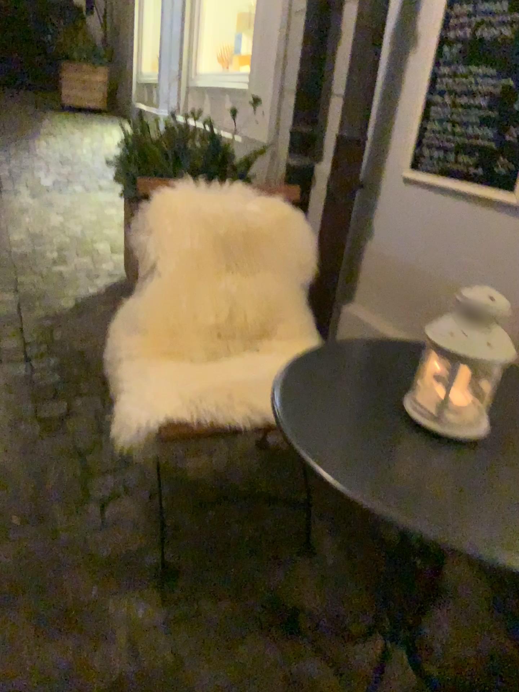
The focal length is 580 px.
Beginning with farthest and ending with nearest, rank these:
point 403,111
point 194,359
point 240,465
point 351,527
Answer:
point 403,111 → point 240,465 → point 351,527 → point 194,359

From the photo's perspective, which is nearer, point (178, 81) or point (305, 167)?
point (305, 167)

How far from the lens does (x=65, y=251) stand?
3.15 m

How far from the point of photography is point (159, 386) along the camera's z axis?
127 cm

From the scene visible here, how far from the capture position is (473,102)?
5.35 ft

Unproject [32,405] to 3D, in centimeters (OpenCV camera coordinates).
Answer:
(-77, 23, 197)

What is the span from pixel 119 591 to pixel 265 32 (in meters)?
2.54

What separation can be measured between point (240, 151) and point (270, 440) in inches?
52.8

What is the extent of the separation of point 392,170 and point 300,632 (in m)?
1.45

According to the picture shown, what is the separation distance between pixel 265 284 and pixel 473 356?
877mm

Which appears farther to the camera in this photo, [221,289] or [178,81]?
[178,81]

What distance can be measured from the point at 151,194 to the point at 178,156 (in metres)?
1.02

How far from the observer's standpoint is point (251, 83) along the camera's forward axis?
3041 mm

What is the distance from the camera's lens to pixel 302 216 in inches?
87.9

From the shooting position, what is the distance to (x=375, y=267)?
2.08 metres

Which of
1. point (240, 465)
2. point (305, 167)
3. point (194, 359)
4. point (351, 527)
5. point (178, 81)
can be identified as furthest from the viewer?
point (178, 81)

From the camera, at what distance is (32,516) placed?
1549 millimetres

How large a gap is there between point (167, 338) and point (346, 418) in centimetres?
77

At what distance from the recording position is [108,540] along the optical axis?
4.95ft

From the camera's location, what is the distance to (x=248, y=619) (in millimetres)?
1357

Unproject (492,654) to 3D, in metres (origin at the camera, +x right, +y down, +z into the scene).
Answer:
(0.52, 0.70, 1.28)

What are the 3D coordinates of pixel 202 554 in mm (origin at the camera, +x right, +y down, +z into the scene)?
(-146, 565, 1506)

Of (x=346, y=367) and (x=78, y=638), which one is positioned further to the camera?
(x=78, y=638)
